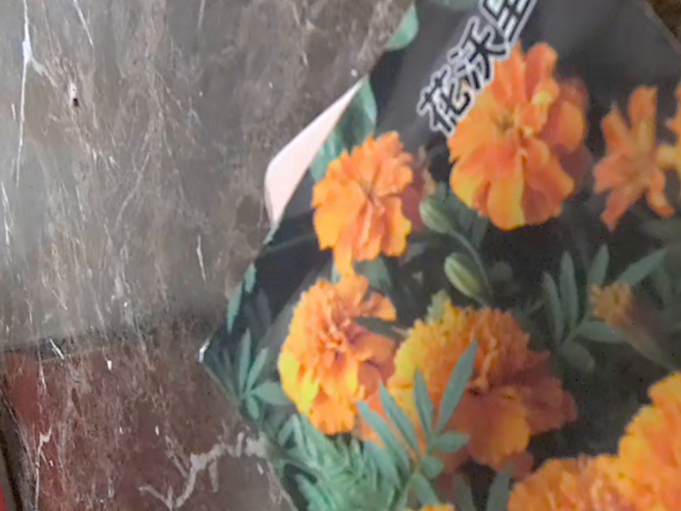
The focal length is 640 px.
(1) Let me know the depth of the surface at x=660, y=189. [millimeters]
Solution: 77 mm
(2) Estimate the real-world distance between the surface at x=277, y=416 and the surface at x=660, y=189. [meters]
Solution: 0.092 m
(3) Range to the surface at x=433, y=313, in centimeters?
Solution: 10.7 cm
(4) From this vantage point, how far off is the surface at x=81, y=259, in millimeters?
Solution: 346 mm
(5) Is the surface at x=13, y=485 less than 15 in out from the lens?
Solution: no
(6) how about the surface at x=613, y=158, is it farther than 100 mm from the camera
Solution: no
